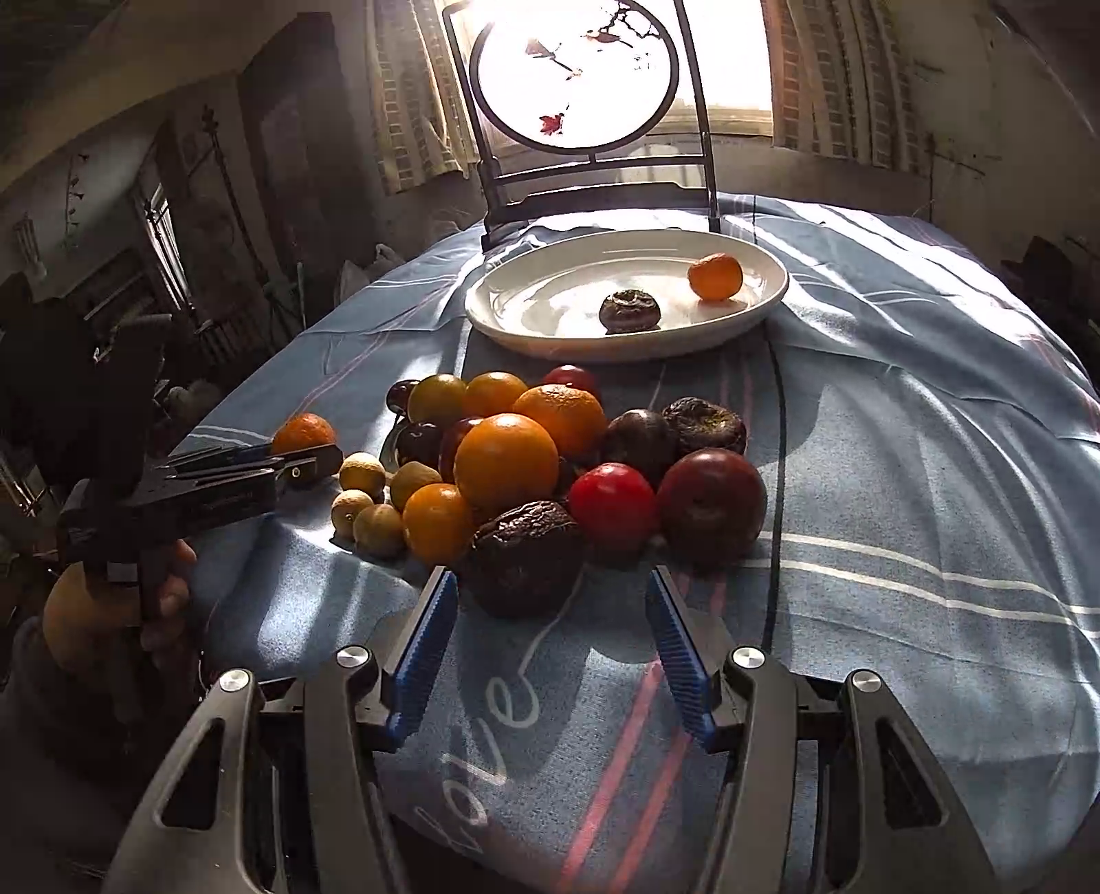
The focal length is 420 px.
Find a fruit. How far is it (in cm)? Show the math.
Location: (506, 463)
Opposite edges: (454, 476), (555, 446)
Apparent size = sqrt((555 - 454)^2 + (476 - 446)^2) = 105 px
Real size ≈ 3.8 cm
Distance = focal length * real size / apparent size = 420 * 3.8 / 105 = 15.2 cm
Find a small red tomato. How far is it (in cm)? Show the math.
Location: (612, 504)
Opposite edges: (589, 471), (644, 545)
Apparent size = sqrt((644 - 589)^2 + (545 - 471)^2) = 92 px
Real size ≈ 3.2 cm
Distance = focal length * real size / apparent size = 420 * 3.2 / 92 = 14.6 cm
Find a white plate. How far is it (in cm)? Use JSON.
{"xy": [536, 305], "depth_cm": 34.2}
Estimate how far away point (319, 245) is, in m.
1.42
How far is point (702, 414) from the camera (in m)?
0.18
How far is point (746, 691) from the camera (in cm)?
6.7
